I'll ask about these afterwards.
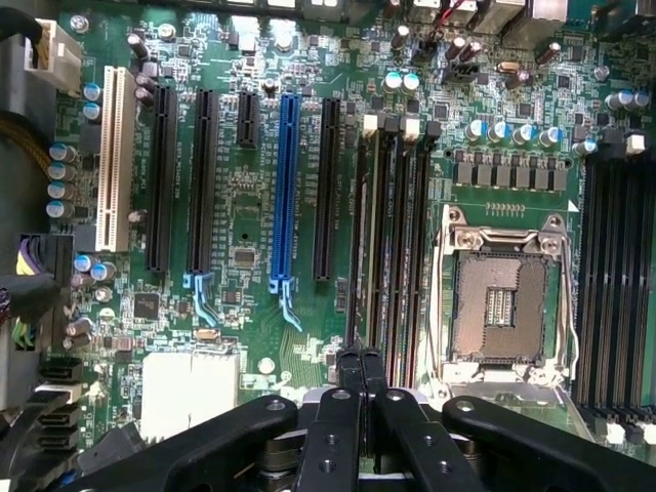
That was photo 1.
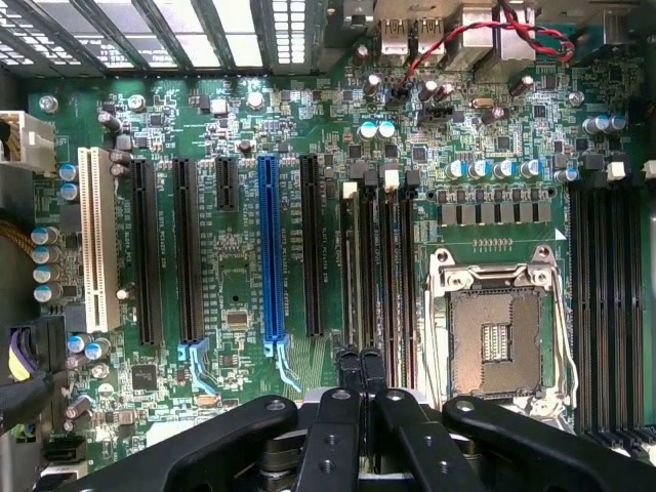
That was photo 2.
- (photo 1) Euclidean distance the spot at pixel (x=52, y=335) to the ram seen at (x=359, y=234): 15.3 cm
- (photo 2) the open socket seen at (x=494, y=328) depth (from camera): 21.3 cm
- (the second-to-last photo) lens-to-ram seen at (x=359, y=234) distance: 20.7 cm
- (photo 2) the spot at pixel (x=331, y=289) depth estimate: 20.8 cm
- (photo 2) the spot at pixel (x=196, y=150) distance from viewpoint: 20.2 cm
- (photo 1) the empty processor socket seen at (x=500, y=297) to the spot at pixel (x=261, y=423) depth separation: 11.8 cm
